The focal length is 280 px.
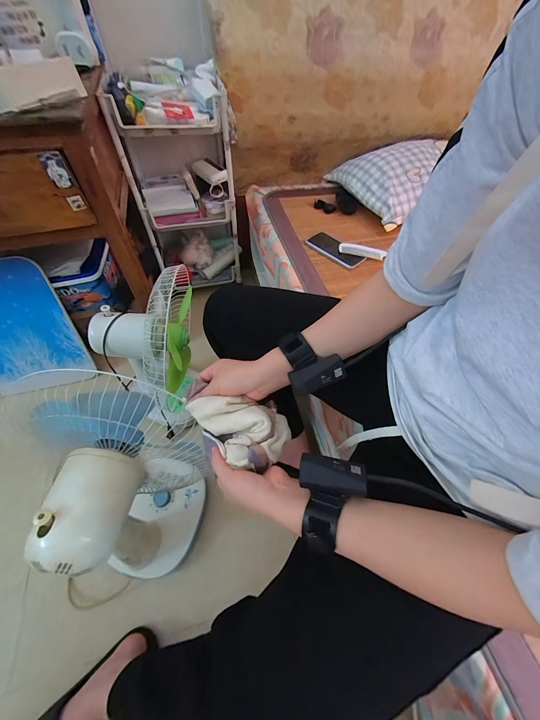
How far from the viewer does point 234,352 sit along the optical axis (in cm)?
61.0

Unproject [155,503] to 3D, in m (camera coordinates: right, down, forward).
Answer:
(-0.275, 0.345, 0.663)

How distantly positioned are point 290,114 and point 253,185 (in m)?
0.22

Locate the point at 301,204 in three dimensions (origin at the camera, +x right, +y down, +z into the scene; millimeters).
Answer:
(105, -522, 926)

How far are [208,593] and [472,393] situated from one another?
690 millimetres

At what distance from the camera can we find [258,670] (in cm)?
29.6

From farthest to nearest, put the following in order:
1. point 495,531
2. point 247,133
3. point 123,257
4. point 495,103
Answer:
point 247,133 > point 123,257 > point 495,531 > point 495,103

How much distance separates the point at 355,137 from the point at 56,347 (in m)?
1.17

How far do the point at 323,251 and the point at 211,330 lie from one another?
399 mm

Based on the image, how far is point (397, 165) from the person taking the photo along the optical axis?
34.32 inches

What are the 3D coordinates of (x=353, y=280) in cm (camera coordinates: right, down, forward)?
(21.2, -20.2, 70.1)

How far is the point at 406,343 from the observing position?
34.2 centimetres

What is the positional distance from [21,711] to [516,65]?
1.09 metres

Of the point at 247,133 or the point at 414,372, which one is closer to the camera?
the point at 414,372

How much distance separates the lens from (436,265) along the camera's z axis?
269 millimetres

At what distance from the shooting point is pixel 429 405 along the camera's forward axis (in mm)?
299

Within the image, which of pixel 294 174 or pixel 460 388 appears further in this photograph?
pixel 294 174

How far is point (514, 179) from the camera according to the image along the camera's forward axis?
19.9 cm

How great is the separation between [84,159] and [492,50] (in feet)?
4.14

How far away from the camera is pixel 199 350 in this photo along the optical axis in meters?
1.05

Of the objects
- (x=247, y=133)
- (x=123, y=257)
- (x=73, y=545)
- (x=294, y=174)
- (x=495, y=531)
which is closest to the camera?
(x=495, y=531)

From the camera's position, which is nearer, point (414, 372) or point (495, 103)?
point (495, 103)

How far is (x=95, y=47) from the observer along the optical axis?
2.039 ft
